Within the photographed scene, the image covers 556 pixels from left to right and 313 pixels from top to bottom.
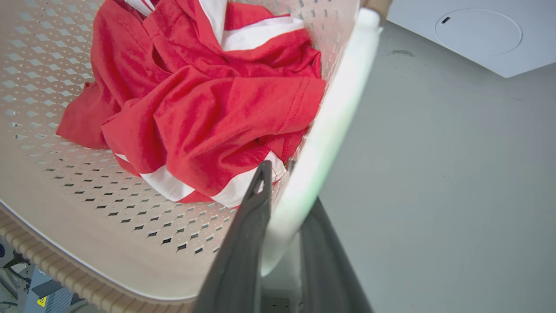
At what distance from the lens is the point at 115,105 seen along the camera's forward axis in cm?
20.8
